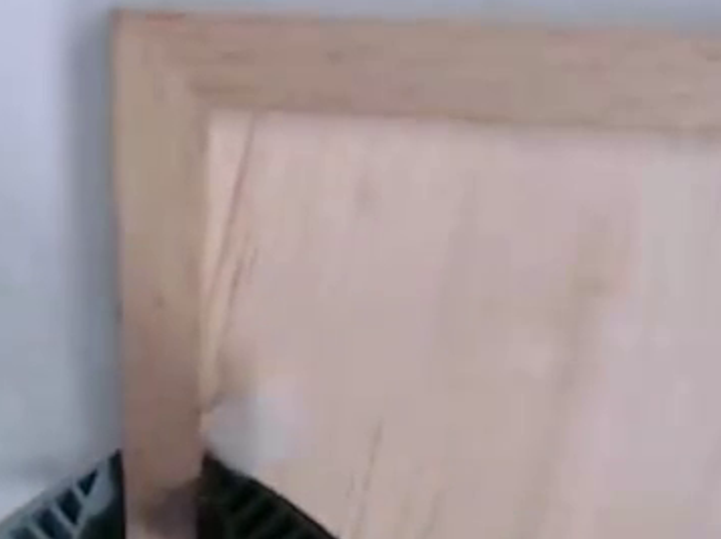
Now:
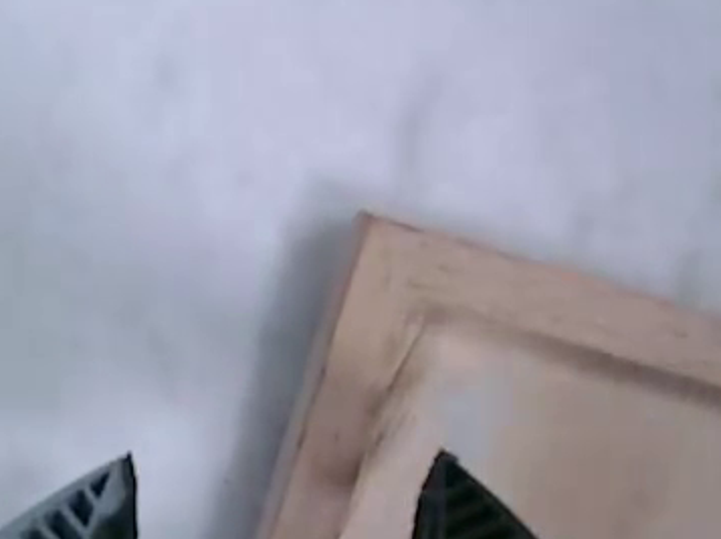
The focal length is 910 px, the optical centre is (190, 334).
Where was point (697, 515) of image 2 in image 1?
out of view
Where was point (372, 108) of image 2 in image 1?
out of view
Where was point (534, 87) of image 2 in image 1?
out of view
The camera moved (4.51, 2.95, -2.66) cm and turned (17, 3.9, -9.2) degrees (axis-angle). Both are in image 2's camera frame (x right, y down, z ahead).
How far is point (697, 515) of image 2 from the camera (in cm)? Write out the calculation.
In image 1: out of view, so can't triangulate
Estimated depth ≈ 13.9 cm
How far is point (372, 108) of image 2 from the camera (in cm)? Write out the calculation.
In image 1: out of view, so can't triangulate
Estimated depth ≈ 12.5 cm
